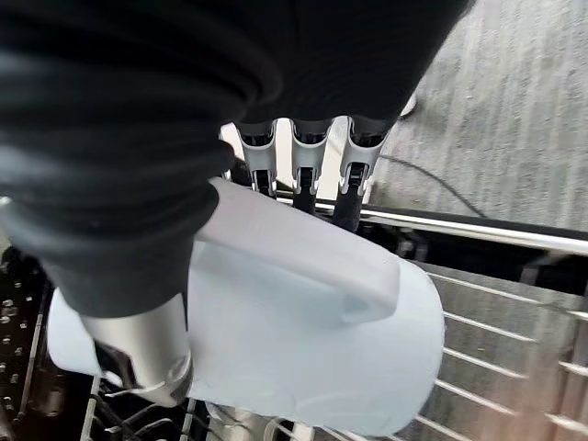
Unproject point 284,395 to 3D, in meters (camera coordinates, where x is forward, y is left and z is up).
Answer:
(0.110, -0.002, -0.060)

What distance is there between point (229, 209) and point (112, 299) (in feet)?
0.115

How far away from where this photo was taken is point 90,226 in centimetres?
5.2

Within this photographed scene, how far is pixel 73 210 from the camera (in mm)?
51

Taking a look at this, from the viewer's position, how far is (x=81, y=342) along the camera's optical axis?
3.68 inches

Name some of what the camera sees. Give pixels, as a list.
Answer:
- mug (303, 340)

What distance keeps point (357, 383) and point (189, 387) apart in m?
0.063

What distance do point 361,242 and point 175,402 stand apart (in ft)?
0.247

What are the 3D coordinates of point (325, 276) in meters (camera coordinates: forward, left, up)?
(0.087, -0.014, -0.012)

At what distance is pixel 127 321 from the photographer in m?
0.064

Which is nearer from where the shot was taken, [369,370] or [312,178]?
[369,370]

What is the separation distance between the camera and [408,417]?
4.44 inches

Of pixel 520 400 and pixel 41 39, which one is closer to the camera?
pixel 41 39

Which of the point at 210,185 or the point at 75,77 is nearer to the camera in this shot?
the point at 75,77

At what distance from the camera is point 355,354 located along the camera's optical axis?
0.112m

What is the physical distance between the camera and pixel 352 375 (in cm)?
11.2

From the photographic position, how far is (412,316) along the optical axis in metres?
0.118

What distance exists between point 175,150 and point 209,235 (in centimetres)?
3.0
